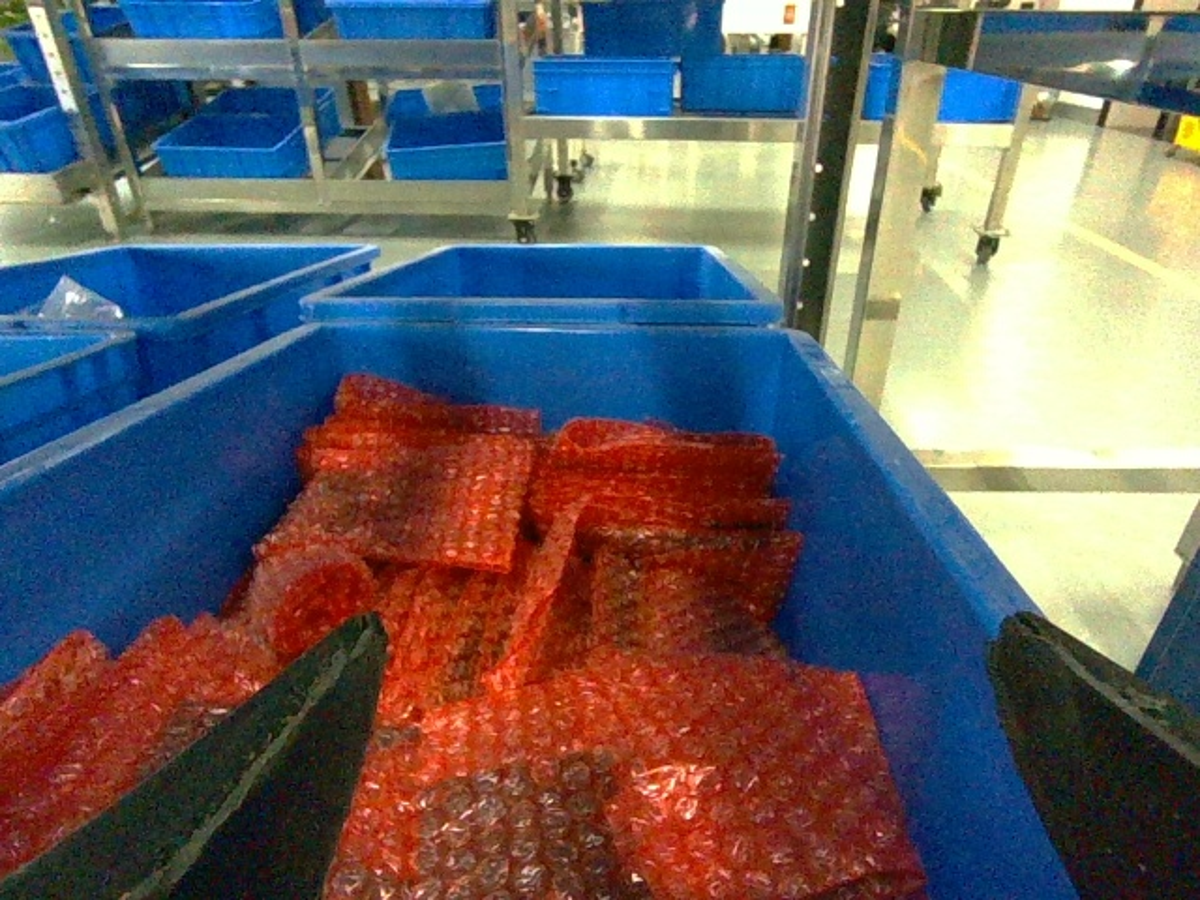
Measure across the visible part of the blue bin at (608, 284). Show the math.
Actual span ≈ 34.8 cm
Endpoints: (346, 282), (762, 286)
Span in pixels = √((762 − 346)² + (286 − 282)²) = 416 px
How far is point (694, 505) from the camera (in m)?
0.425
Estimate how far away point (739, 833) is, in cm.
20.9
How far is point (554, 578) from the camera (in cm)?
35.2
